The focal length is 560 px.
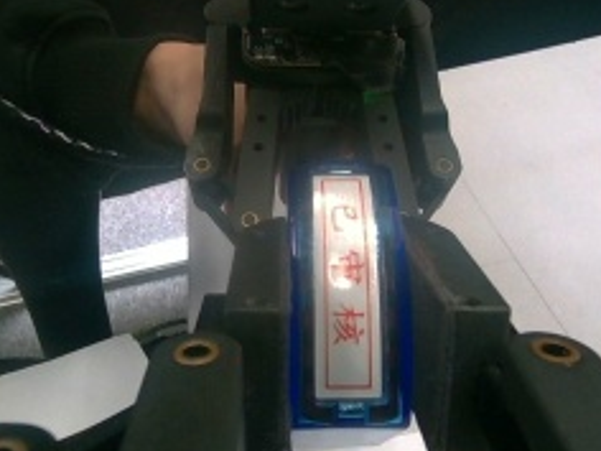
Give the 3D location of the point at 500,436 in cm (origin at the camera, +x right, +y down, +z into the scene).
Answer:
(2.6, 2.8, 7.3)

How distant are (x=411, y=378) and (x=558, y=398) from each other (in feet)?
0.096

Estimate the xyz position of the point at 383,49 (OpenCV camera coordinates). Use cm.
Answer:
(2.5, -5.3, 16.7)

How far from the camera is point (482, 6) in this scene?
84.4cm

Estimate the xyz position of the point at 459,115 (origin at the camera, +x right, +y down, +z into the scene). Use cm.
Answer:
(13.0, -9.0, 45.6)

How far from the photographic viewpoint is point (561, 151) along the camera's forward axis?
1.318ft

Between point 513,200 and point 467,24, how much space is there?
580 millimetres

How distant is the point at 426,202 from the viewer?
169 mm

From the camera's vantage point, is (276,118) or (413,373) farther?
(276,118)

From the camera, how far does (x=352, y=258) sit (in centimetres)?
9.4

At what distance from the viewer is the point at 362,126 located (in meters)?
0.171

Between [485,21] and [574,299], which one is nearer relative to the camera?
[574,299]

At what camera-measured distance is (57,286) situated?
0.456m

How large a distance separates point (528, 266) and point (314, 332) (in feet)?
0.886

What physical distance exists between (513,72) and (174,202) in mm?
1317

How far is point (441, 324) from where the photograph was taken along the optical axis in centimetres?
7.6

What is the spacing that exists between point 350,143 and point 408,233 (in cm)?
8.6

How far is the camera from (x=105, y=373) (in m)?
0.350

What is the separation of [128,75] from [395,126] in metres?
0.155

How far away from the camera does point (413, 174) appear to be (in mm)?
169

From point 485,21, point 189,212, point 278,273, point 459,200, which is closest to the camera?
point 278,273

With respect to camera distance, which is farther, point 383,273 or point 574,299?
point 574,299

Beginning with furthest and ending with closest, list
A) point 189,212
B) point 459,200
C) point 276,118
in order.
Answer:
point 189,212 → point 459,200 → point 276,118
